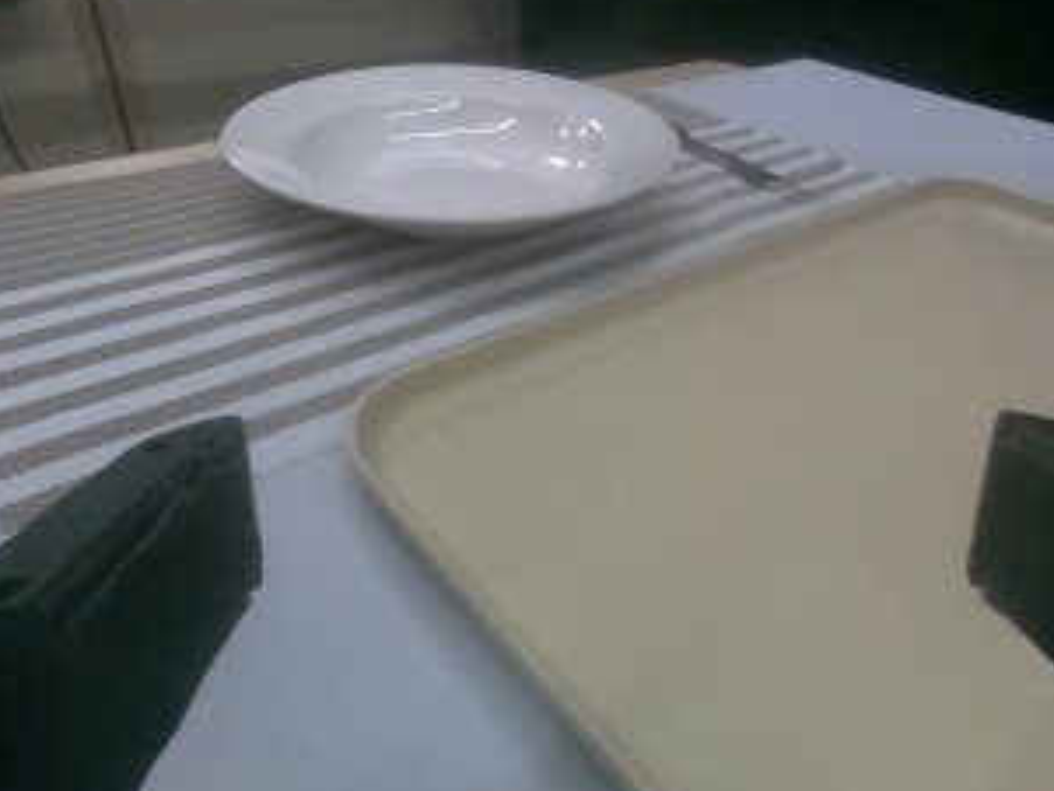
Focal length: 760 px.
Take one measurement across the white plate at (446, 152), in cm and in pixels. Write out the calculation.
True span ≈ 20.4 cm
Opposite edges: (225, 152), (677, 152)
Apparent span = 677 − 225 = 452 px
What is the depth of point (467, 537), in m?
0.202
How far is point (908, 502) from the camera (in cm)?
22.2
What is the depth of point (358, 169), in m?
0.390
